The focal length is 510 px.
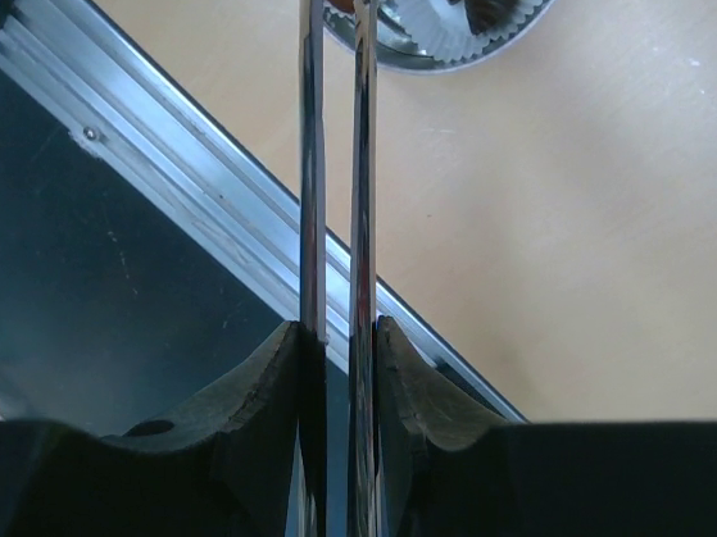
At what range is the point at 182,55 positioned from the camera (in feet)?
1.082

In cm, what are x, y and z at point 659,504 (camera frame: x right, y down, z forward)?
(1.8, 1.4, 3.1)

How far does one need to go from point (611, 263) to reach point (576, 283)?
0.088 ft

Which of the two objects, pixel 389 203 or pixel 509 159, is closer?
pixel 509 159

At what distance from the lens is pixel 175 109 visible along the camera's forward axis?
349mm

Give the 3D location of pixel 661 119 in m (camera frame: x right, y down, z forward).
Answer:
(0.175, -0.086, 0.289)

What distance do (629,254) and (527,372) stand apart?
12.4cm

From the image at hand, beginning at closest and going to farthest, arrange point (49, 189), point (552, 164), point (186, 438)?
point (186, 438) < point (552, 164) < point (49, 189)

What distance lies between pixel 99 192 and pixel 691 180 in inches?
16.42

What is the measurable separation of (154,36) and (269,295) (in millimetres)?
205

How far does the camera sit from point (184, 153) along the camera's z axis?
0.365m

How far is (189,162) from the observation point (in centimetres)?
36.8

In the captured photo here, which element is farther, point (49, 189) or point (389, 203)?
point (49, 189)

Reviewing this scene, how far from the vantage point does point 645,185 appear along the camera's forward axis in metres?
0.310

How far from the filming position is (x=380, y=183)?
34.7cm

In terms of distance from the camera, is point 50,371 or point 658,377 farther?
point 50,371

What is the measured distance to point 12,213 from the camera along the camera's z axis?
0.427 metres

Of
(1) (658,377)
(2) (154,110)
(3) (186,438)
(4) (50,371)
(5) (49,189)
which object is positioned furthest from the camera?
(4) (50,371)

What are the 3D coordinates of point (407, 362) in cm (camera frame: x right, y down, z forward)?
(1.0, 1.9, 10.5)

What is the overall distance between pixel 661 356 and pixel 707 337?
0.033 m

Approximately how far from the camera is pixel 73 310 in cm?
47.3

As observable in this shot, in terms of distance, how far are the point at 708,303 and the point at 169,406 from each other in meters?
0.482

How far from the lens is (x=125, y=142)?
0.370m
